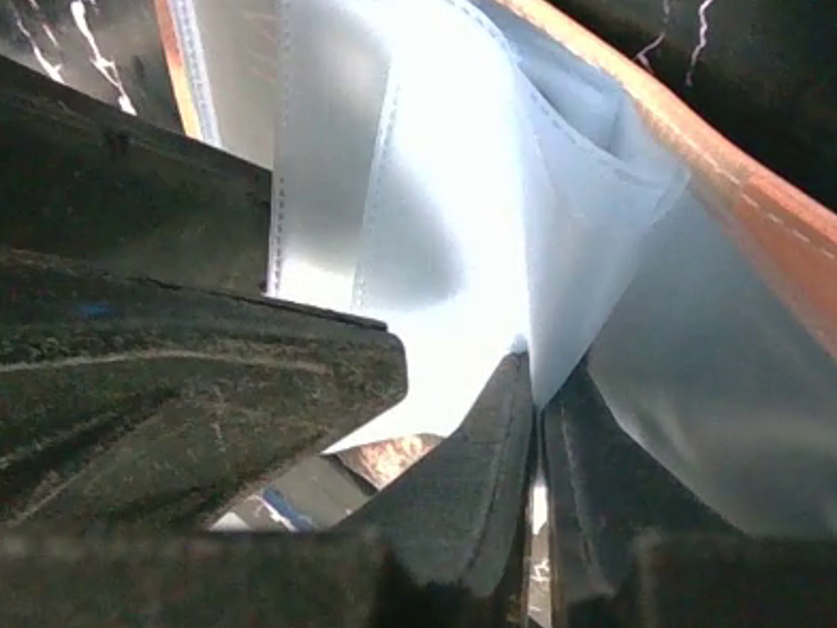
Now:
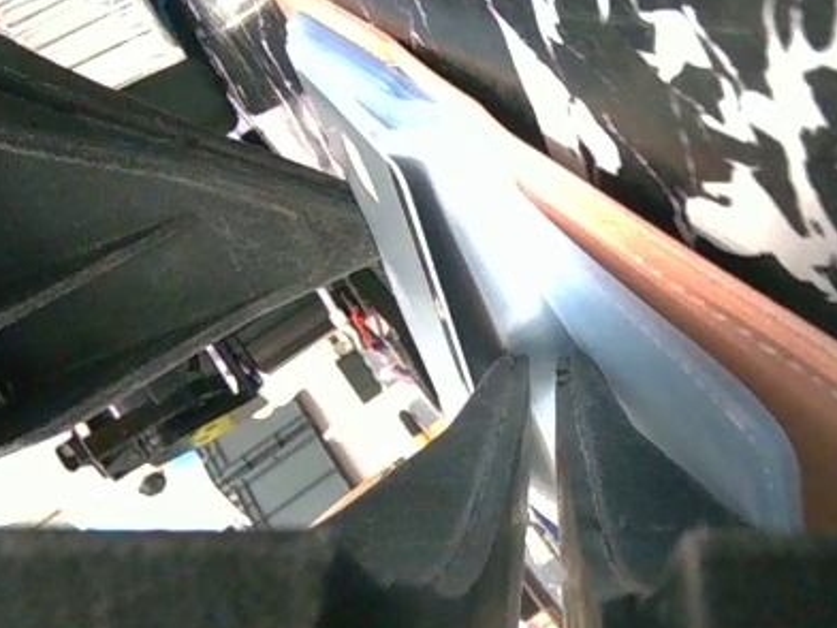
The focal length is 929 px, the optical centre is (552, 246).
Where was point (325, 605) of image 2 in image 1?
on the gripper
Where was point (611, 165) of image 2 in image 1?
out of view
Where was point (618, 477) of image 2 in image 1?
on the gripper
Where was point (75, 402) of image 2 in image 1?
out of view
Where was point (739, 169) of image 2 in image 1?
out of view
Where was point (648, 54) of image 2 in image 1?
out of view
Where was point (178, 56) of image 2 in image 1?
out of view
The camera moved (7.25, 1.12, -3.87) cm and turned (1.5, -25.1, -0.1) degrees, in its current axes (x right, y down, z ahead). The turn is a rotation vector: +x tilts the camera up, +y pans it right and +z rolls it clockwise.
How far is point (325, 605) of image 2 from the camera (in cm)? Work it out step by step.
In image 1: it moves with the camera, so can't triangulate
Estimated depth: about 3.1 cm
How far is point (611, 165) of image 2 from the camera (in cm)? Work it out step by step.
In image 1: out of view, so can't triangulate
Estimated depth: about 9.6 cm
